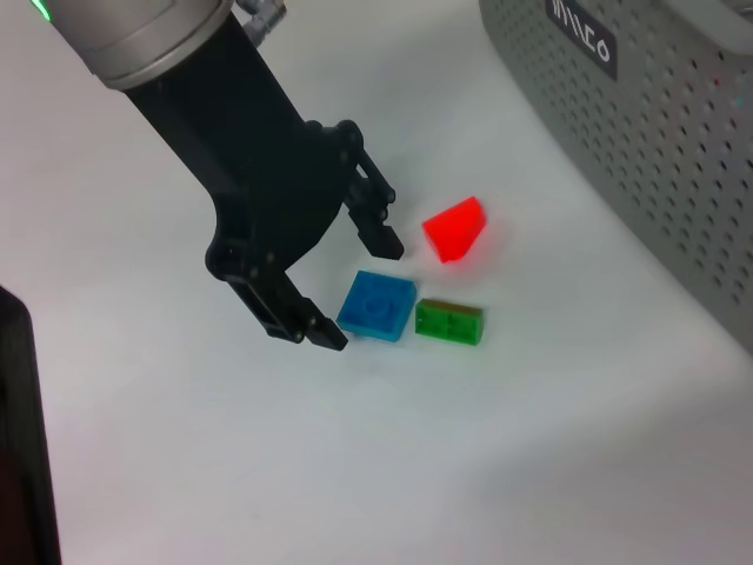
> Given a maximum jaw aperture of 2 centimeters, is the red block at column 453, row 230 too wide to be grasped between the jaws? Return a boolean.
true
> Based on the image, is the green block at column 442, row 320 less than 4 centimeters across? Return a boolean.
true
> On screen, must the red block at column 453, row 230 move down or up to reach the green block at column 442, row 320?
down
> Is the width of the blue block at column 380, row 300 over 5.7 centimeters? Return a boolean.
false
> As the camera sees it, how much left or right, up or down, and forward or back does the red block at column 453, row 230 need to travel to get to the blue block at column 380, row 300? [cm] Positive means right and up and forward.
-3.7, -3.6, -0.5
